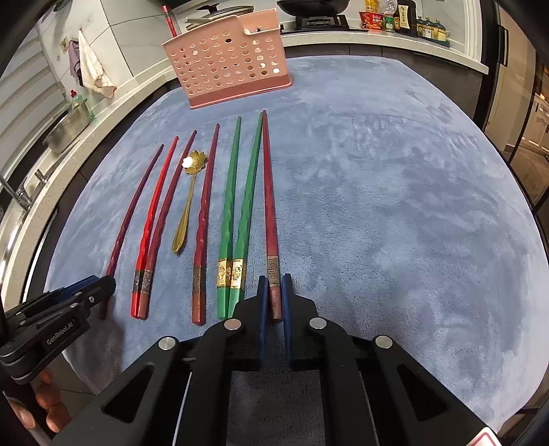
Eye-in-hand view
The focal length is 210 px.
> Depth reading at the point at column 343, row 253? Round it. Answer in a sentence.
I'd estimate 12 cm.
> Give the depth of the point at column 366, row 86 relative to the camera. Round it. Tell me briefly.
Close to 25 cm.
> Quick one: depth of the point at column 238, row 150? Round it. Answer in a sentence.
The camera is 21 cm from the point at column 238, row 150.
